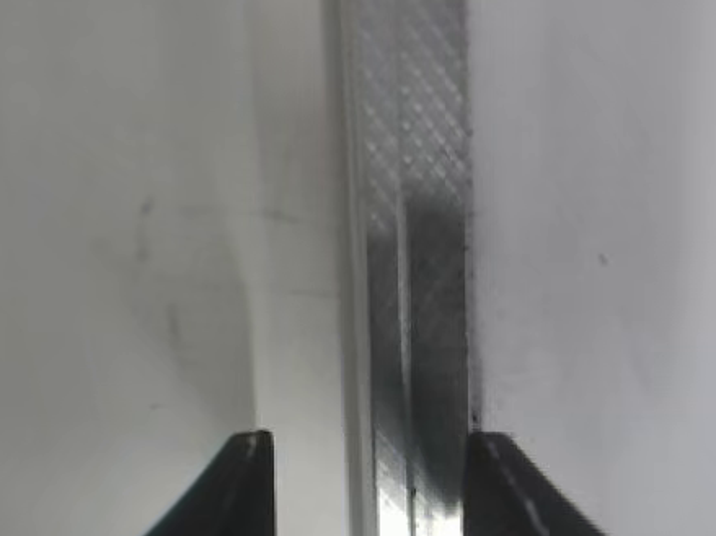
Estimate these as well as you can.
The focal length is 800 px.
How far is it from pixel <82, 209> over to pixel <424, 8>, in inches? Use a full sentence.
Going straight from pixel <82, 209> to pixel <424, 8> covers 2.3 in.
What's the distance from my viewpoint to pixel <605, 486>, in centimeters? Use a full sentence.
From the viewpoint of this photo, pixel <605, 486> is 13.7 cm away.
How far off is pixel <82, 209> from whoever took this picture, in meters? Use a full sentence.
The z-distance from the camera to pixel <82, 209> is 0.119 m.
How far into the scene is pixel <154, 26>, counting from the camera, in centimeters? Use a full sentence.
The distance from the camera to pixel <154, 26> is 11.5 cm.
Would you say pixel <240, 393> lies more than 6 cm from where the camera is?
Yes.
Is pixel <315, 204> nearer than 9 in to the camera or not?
Yes.
